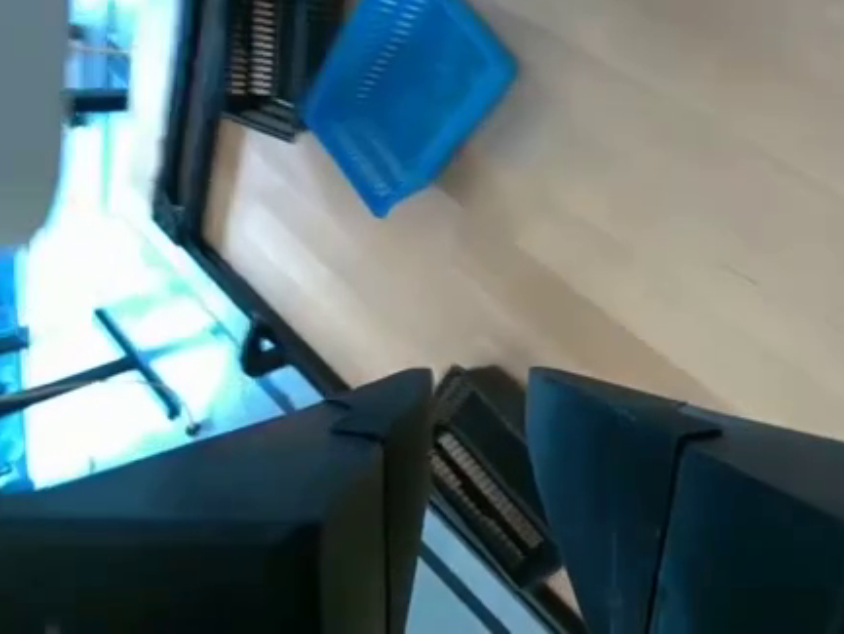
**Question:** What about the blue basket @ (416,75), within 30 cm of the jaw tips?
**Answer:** no

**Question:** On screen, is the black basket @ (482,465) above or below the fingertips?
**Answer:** below

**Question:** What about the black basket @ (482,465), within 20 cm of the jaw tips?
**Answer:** no

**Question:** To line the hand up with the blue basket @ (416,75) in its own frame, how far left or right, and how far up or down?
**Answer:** 1.9 cm to the left; 4.5 cm up

